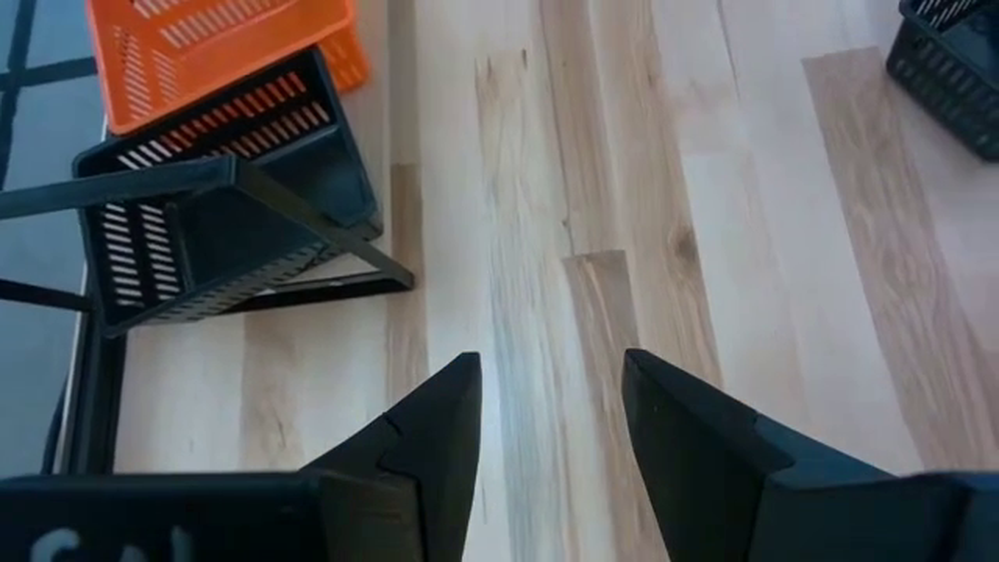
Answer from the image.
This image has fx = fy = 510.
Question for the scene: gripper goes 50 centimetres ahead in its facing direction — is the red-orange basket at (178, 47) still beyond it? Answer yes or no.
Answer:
no
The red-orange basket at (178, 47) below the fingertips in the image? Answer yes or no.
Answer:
no
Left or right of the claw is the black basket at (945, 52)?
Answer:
right
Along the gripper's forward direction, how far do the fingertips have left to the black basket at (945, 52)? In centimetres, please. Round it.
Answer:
20 centimetres
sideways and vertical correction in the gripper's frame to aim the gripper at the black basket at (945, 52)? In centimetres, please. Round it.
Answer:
23 centimetres right; 8 centimetres up
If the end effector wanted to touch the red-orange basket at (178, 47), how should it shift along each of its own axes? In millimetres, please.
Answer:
240 millimetres left; 93 millimetres up; 290 millimetres forward
